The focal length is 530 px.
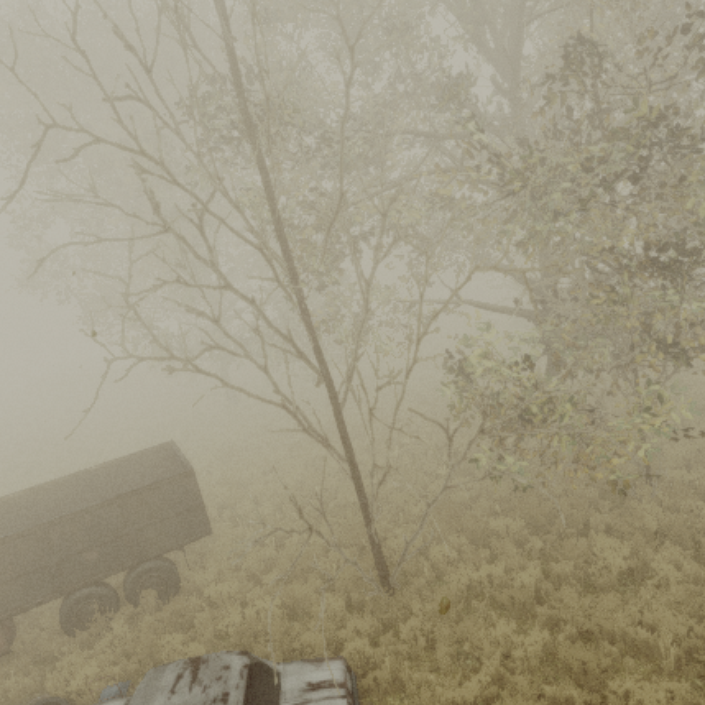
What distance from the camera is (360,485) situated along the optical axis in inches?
330

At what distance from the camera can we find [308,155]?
9.81m

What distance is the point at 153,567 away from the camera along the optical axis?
32.8ft

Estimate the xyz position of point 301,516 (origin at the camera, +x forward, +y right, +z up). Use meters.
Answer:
(6.32, -0.64, -2.03)

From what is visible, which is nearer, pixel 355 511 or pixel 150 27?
pixel 355 511

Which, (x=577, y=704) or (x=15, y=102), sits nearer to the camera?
(x=577, y=704)

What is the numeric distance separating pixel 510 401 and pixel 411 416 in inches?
377

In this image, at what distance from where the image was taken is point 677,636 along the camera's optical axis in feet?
22.8

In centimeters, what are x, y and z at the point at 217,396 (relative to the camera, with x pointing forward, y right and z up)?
(2851, -751, -252)

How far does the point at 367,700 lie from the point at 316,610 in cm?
149

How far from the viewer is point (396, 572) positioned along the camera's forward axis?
8669mm

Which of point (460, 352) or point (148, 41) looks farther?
point (148, 41)

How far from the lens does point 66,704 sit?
25.0ft

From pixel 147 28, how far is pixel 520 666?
21809 mm

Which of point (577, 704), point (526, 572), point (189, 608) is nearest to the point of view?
point (577, 704)

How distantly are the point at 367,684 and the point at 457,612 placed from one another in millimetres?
2171

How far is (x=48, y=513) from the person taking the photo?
37.5 ft

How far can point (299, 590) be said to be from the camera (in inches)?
353

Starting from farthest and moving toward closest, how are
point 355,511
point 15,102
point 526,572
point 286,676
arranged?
point 15,102 > point 355,511 > point 526,572 > point 286,676

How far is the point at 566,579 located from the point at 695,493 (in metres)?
3.49

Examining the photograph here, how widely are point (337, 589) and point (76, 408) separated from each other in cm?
3083
